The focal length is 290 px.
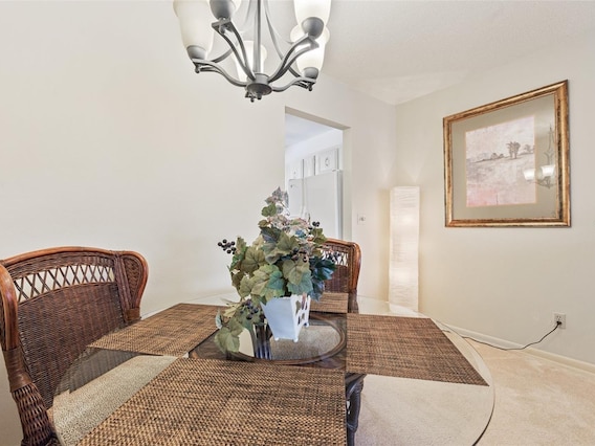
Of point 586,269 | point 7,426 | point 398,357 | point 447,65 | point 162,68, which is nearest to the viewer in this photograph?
point 398,357

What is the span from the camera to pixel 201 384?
0.65m

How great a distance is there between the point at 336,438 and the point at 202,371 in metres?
0.37

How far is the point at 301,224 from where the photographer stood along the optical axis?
0.87 m

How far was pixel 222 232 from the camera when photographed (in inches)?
78.0

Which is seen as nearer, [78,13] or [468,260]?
[78,13]

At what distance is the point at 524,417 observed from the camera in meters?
1.55

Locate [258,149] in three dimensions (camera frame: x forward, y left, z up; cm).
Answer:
(216, 30, 56)

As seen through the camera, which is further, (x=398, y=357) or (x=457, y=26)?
(x=457, y=26)

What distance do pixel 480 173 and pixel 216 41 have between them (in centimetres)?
245

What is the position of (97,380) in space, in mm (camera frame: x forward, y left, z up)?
(751, 521, -411)

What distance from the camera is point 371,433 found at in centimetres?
130

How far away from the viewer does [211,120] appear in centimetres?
192

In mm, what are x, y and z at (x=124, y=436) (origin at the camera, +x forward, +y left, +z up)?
(506, 305, -375)

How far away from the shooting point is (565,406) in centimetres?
163

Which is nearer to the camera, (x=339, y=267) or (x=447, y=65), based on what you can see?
(x=339, y=267)

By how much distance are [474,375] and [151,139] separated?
183 cm

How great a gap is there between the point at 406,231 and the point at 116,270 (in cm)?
253

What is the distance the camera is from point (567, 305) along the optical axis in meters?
2.14

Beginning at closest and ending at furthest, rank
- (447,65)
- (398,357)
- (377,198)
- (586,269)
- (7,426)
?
(398,357), (7,426), (586,269), (447,65), (377,198)

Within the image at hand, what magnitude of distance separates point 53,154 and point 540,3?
2891mm

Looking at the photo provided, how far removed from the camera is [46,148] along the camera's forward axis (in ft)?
4.46

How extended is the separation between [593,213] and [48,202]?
335cm
